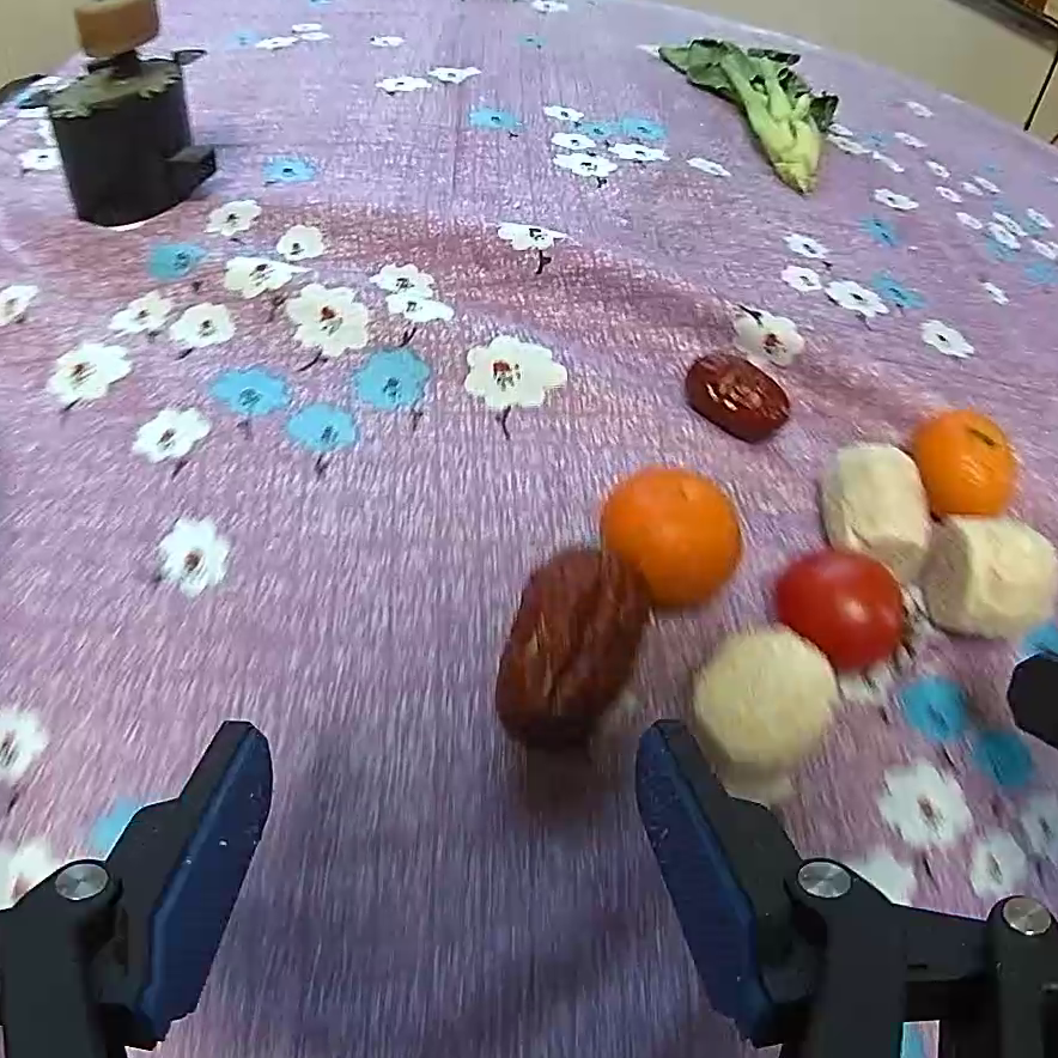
**Question:** To nest the wrinkled red date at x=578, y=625 onto the tomato at x=837, y=597, which horizontal direction must the wrinkled red date move as the camera sees it: right or left?
**Answer:** right

**Question:** When the tomato at x=837, y=597 is spotted before the wrinkled red date during a straight side-to-side glance across the photo, toward which side, left or right, is the glance moving?
**Answer:** left

